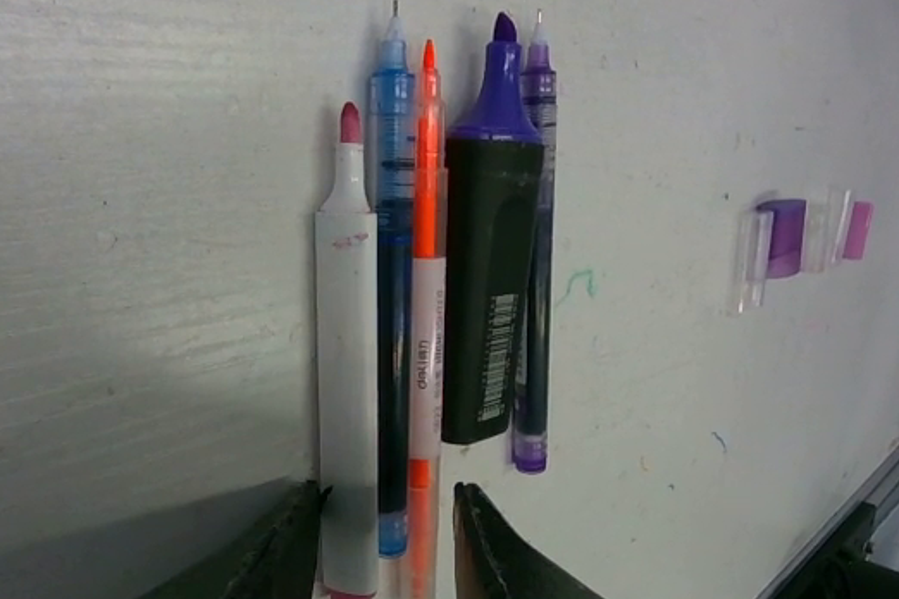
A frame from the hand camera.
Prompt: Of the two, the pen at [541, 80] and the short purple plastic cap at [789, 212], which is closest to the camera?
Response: the pen

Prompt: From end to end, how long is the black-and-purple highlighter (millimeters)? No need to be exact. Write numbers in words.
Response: ninety-seven millimetres

